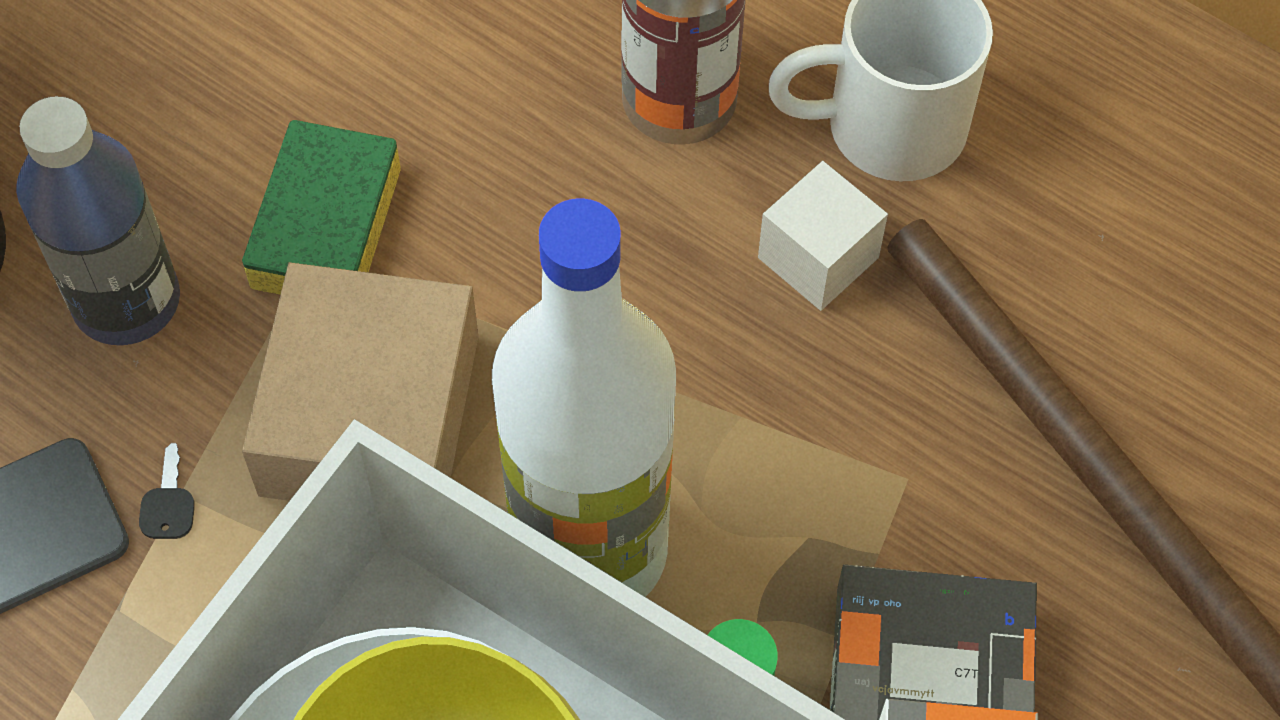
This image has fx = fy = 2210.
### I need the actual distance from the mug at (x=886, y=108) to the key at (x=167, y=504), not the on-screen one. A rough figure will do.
The distance is about 0.41 metres.

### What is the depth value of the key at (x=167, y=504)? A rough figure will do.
Somewhere near 1.08 metres.

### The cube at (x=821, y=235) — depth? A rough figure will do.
1.11 metres, roughly.

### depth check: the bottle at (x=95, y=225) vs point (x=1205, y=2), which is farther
Point (x=1205, y=2) is more distant.

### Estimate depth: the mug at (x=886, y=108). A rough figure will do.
Maybe 1.12 metres.

